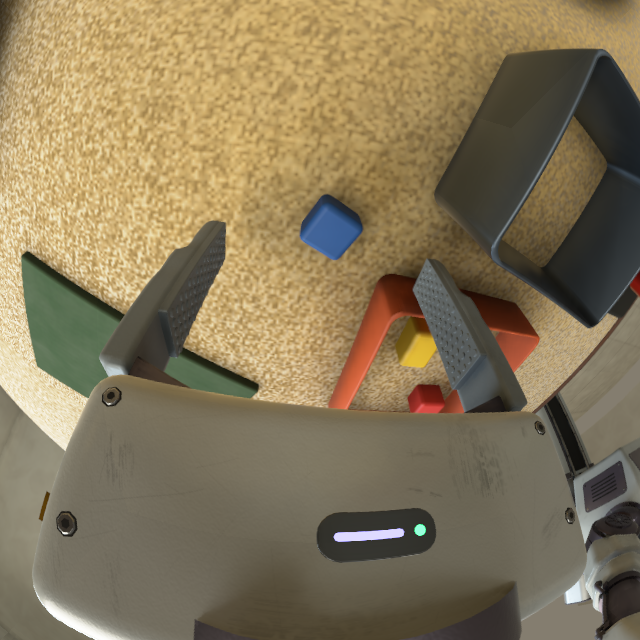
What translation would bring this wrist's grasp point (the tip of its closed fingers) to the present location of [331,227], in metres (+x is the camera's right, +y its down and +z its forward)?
(0.003, -0.017, 0.006)

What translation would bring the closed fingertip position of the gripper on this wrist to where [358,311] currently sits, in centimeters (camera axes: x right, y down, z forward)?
(2.6, 2.6, 7.1)

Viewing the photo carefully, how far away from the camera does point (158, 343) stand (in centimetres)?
7.9

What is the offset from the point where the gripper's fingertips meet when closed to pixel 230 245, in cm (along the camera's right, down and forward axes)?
(-6.2, -1.6, 3.3)

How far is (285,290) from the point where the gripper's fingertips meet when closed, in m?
0.07

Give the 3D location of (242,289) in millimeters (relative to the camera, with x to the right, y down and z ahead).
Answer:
(-56, -22, 199)

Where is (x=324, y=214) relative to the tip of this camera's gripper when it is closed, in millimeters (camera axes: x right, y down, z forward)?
(-1, -23, 1)

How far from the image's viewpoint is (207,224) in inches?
4.82

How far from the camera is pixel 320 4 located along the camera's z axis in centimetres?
7.8

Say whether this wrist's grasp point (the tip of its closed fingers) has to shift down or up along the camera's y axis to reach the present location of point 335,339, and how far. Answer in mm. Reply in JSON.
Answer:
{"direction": "down", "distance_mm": 49}

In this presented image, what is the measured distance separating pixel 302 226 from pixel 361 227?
0.03 m

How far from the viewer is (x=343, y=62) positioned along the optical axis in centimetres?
10.3

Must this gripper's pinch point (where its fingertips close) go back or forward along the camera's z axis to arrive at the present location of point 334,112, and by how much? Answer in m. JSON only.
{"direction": "back", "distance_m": 0.020}

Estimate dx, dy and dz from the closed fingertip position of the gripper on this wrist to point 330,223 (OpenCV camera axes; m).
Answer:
(0.002, -0.019, 0.004)

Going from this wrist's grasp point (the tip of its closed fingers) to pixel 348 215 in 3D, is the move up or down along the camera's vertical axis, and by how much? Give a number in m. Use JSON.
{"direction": "up", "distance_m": 0.024}

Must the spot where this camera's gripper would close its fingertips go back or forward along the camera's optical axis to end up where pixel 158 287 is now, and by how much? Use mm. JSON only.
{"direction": "back", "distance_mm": 61}

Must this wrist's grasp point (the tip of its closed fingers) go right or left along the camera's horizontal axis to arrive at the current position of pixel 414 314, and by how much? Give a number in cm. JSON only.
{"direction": "right", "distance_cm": 5.2}

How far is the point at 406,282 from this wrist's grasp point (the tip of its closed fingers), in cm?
7.1

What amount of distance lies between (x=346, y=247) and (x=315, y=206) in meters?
0.03

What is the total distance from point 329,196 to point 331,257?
36 millimetres
